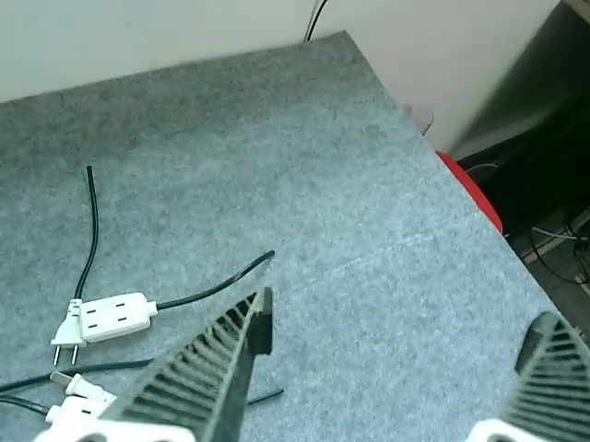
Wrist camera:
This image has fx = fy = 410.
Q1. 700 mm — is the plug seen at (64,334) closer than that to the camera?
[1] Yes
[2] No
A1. 1

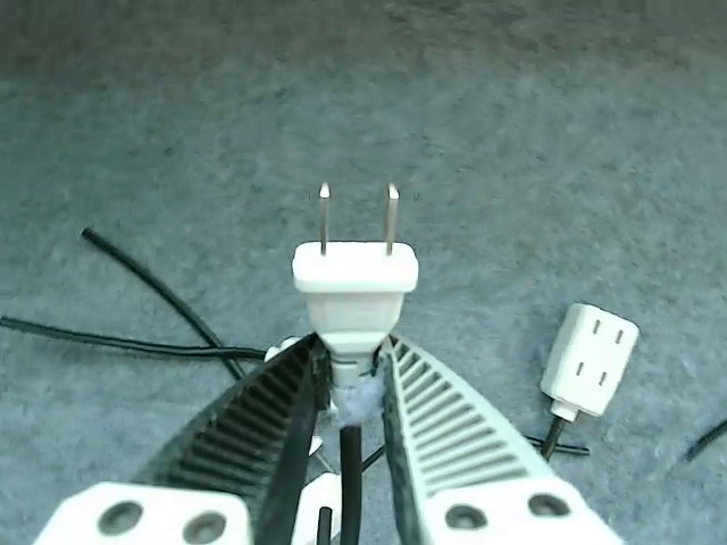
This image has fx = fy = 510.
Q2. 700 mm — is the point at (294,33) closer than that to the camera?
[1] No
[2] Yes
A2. 2

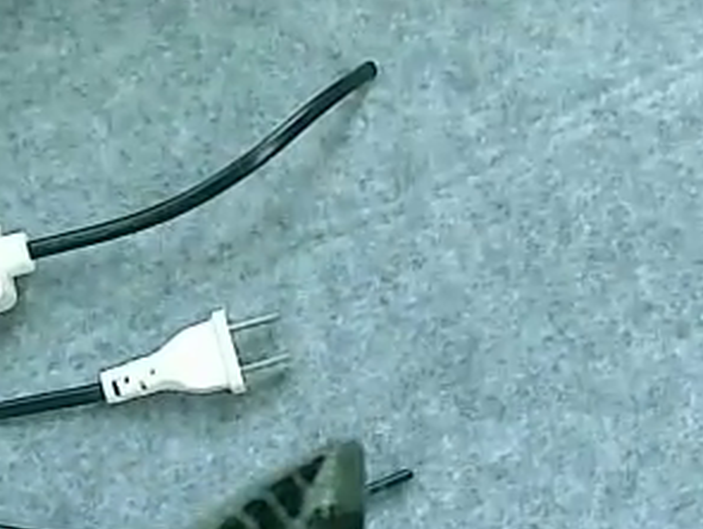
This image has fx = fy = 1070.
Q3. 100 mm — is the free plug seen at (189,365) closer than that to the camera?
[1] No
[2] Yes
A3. 1

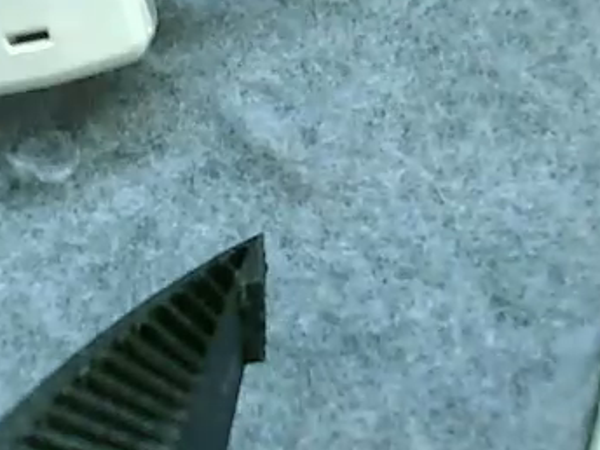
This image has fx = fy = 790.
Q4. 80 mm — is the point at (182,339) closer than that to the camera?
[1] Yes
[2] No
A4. 2

